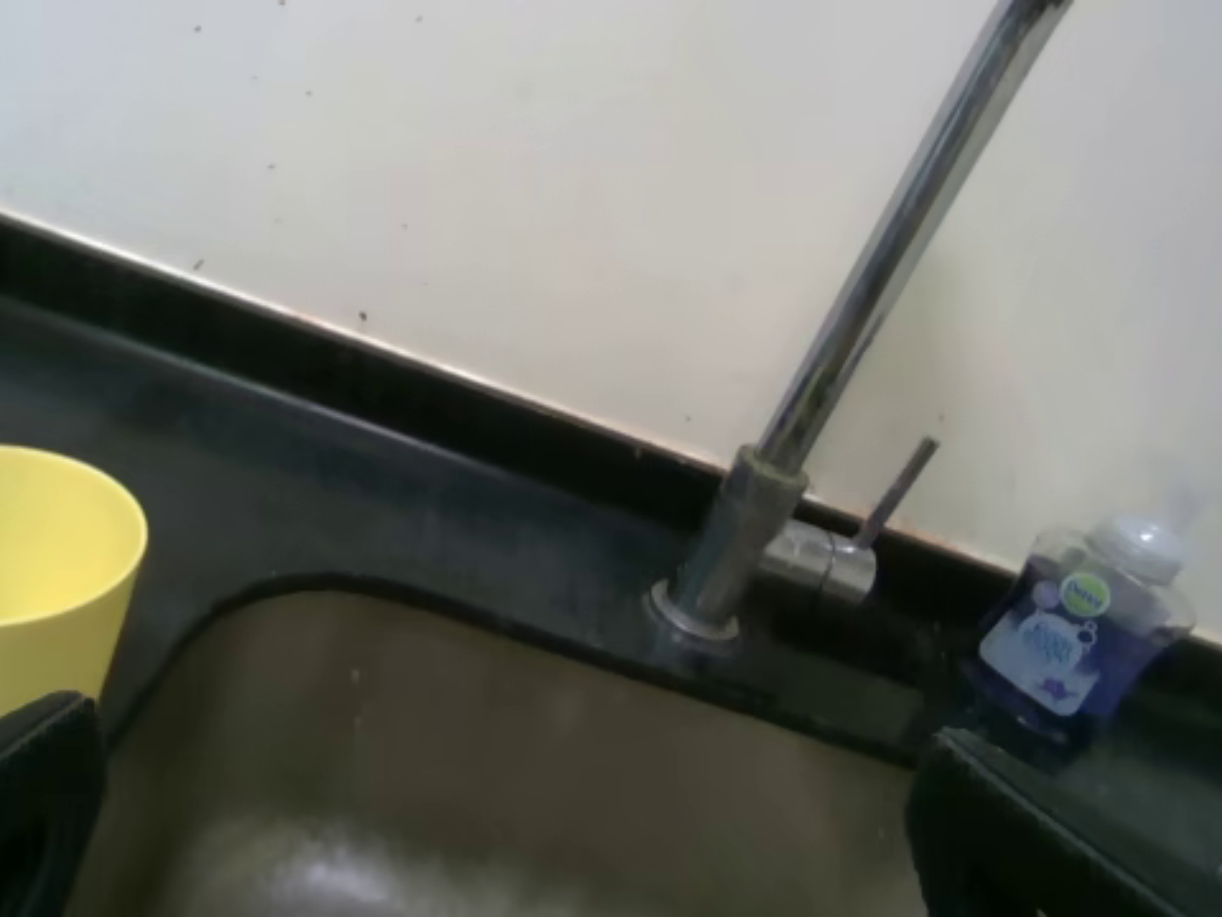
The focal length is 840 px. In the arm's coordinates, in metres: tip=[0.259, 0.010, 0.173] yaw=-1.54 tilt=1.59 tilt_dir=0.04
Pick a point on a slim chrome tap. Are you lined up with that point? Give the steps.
Slim chrome tap: pixel (841, 357)
Going straight down, the gripper lands: below the image
Offset right in the image ≈ 0.153 m
Offset up in the image ≈ 0.283 m
Image right, in the arm's axes = (cos(yaw), sin(yaw)) = (cos(-1.54), sin(-1.54)) = (0.031, -1.000)
Image up, in the arm's axes = (-sin(yaw), cos(yaw)) = (1.000, 0.031)
Move = offset right * image right + offset up * image up = 0.153 * (0.031, -1.000) + 0.283 * (1.000, 0.031) = (0.288, -0.144) m
New position = tip + move = (0.259, 0.010) + (0.288, -0.144) = (0.547, -0.134) m
Distance to move = sqrt(0.288^2 + (-0.144)^2) = 0.322 m
Lined up (within 0.02 m)? 0.322 >= 0.02, so no
